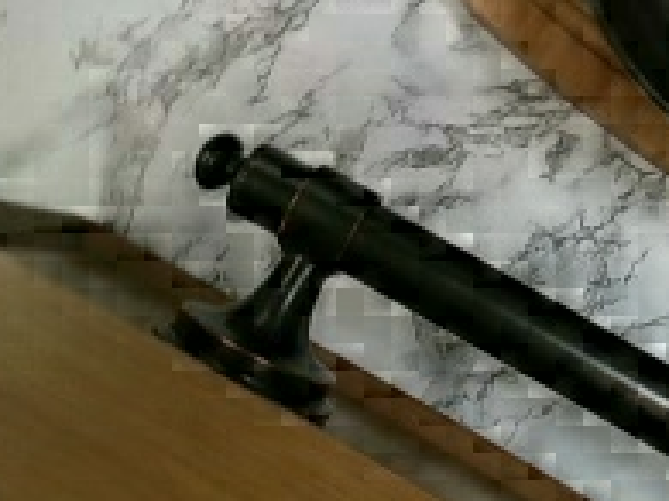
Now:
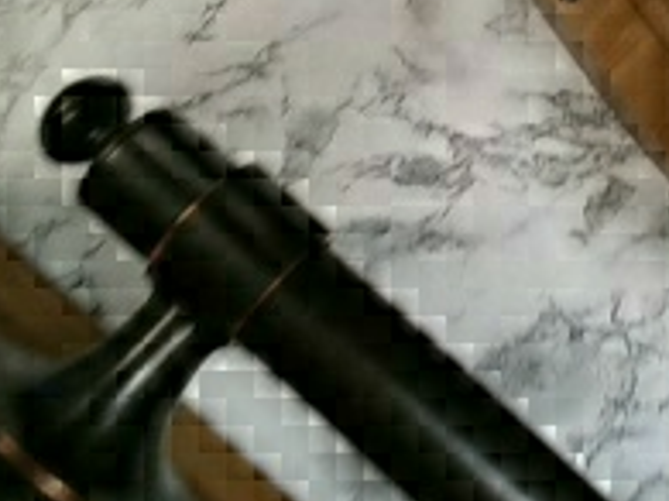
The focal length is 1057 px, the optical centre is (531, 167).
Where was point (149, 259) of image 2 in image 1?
[277, 233]
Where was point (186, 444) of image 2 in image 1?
[314, 367]
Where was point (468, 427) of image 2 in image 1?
[486, 288]
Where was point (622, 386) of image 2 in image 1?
[597, 270]
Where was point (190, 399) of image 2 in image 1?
[308, 342]
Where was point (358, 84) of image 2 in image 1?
[373, 107]
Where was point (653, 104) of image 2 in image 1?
[575, 76]
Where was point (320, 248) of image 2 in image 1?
[375, 205]
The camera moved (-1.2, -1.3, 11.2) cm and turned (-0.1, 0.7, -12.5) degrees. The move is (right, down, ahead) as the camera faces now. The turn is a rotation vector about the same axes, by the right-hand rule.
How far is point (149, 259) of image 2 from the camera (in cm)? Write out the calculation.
Same point in image 1: (277, 233)
Lens distortion: small
Without the rotation = (277, 233) rotated by (0.1, -0.7, 12.5) degrees = (255, 173)
Shift in x = 255 - 149 = 106 px
Pixels from centre = 255 - 531 = -276 px
Depth = (focal length · move right - pixels from centre · move ahead) / shift = (1057 · (-1.2) - (-276) · 11.2) / 106 = (-1268.4 - (-3091.2)) / 106 = 1822.8 / 106 = 17.2 cm
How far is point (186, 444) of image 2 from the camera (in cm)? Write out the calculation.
Same point in image 1: (314, 367)
Lens distortion: small
Without the rotation = (314, 367) rotated by (0.1, -0.7, 12.5) degrees = (263, 312)
Shift in y = 312 - 444 = -132 px
Pixels from centre = 312 - 167 = 145 px
Depth = (focal length · move down - pixels from centre · move ahead) / shift = (1057 · (-1.3) - 145 · 11.2) / (-132) = (-1374.1 - 1624) / (-132) = -2998.1 / (-132) = 22.7 cm
